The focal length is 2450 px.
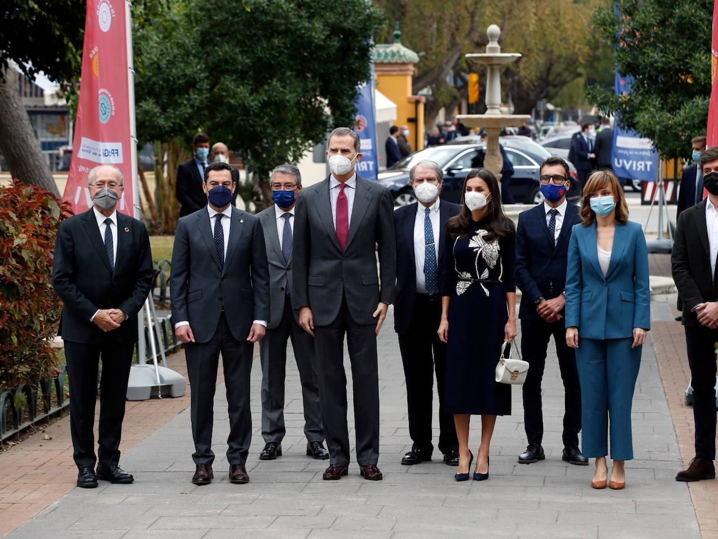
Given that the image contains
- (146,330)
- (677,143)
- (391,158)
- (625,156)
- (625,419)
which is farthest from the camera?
(391,158)

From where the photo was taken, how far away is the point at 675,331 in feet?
82.9

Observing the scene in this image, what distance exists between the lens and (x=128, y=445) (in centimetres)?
1638

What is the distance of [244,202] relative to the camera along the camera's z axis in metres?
45.5

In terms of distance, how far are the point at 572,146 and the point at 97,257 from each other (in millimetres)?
35634

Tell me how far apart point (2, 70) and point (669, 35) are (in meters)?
8.22

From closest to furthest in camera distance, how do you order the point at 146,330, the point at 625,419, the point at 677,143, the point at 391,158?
the point at 625,419 < the point at 146,330 < the point at 677,143 < the point at 391,158

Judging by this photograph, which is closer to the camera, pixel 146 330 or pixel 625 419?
pixel 625 419

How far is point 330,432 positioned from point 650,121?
50.2ft

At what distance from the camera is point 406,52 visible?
72.7 meters

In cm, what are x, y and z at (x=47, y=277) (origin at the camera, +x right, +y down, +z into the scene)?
(-224, 6, 1767)

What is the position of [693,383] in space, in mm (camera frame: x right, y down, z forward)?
(1953, 663, 14287)

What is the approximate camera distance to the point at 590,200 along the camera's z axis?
13.9m

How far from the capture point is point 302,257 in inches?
570

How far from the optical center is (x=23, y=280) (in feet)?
55.0

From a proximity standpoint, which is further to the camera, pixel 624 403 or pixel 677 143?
pixel 677 143

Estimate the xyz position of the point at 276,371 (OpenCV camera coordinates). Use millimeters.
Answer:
(-532, 660, 15878)

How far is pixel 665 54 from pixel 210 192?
1608cm

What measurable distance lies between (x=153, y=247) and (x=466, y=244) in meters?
26.7

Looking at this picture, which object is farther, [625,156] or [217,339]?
[625,156]

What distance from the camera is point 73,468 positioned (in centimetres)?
1516

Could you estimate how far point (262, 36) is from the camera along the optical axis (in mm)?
33695

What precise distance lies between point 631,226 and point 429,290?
4.76 ft
